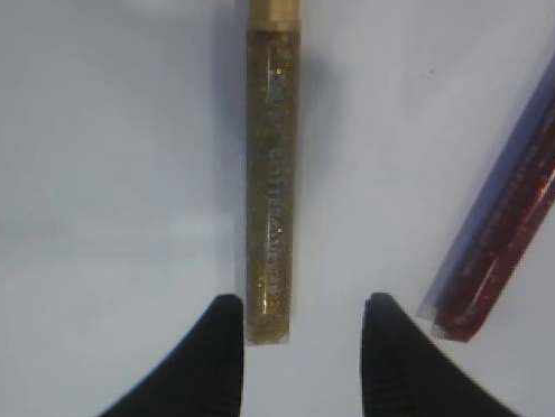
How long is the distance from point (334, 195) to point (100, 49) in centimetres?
7.8

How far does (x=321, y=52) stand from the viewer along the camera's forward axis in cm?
15.0

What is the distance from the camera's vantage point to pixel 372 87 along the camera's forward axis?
0.155 metres

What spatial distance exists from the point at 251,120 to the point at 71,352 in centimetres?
9.9

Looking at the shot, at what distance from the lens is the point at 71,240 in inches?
6.60

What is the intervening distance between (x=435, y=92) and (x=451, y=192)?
0.106 ft

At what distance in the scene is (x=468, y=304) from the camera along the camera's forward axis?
0.175 metres

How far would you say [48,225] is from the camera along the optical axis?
0.165 m

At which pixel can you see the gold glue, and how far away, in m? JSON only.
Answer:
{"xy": [271, 194], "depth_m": 0.154}

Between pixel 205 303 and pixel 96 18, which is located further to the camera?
pixel 205 303

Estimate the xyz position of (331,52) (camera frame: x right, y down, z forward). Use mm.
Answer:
(15, -43, 150)

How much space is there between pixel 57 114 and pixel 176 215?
43 mm

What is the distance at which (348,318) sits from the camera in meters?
0.186

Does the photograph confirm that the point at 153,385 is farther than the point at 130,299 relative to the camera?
No

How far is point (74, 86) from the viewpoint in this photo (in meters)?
0.150

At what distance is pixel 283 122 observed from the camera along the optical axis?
0.478 feet

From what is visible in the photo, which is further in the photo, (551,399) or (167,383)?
(551,399)

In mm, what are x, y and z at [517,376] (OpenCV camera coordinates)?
(87, 61, 202)
